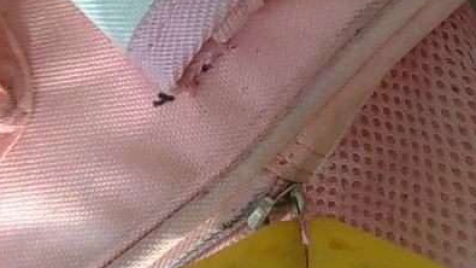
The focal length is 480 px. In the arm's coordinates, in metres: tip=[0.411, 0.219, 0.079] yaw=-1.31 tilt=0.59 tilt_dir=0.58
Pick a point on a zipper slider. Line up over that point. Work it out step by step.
Zipper slider: pixel (284, 204)
Going straight down, the gripper lands at: (327, 218)
Gap right in the picture ≈ -0.008 m
Gap up in the picture ≈ 0.005 m
Picture right, in the arm's axes = (cos(yaw), sin(yaw)) = (cos(-1.31), sin(-1.31)) = (0.258, -0.966)
Picture up, in the arm's axes = (-sin(yaw), cos(yaw)) = (0.966, 0.258)
Move = gap right × picture right + gap up × picture up = -0.008 × (0.258, -0.966) + 0.005 × (0.966, 0.258) = (0.003, 0.009) m
New position = tip + move = (0.411, 0.219) + (0.003, 0.009) = (0.414, 0.228) m
Distance to move = √(0.003² + 0.009²) = 0.009 m
Already lined up (within 0.02 m)? 0.009 < 0.02, so yes
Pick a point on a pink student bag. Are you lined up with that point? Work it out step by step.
Pink student bag: pixel (309, 75)
Going straight down, the gripper lands at: (327, 218)
Gap right in the picture ≈ 0.000 m
Gap up in the picture ≈ 0.034 m
Picture right, in the arm's axes = (cos(yaw), sin(yaw)) = (cos(-1.31), sin(-1.31)) = (0.258, -0.966)
Picture up, in the arm's axes = (-sin(yaw), cos(yaw)) = (0.966, 0.258)
Move = gap right × picture right + gap up × picture up = 0.000 × (0.258, -0.966) + 0.034 × (0.966, 0.258) = (0.033, 0.009) m
New position = tip + move = (0.411, 0.219) + (0.033, 0.009) = (0.444, 0.228) m
Distance to move = √(0.033² + 0.009²) = 0.034 m
Lined up (within 0.02 m)? 0.034 ≥ 0.02, so no
